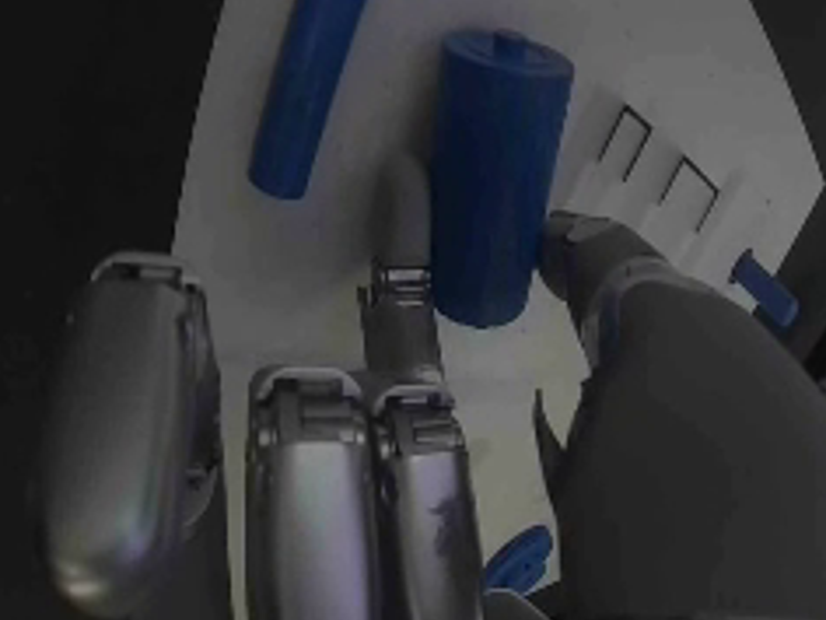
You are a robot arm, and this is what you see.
If the thin bar stays put and the thick cylinder at (491, 169) is nudged sideways toward it, is the thick cylinder at (491, 169) nudged right or left?
Answer:
left
Copying the photo's arrangement of the thick cylinder at (491, 169) and the thin bar onto a shelf, which side would the thin bar occupy, right or left?
Answer:
left
With image rows numbered from the top starting at zero, is the row number of the thin bar smaller than that of the thick cylinder at (491, 169)?
Answer:
yes
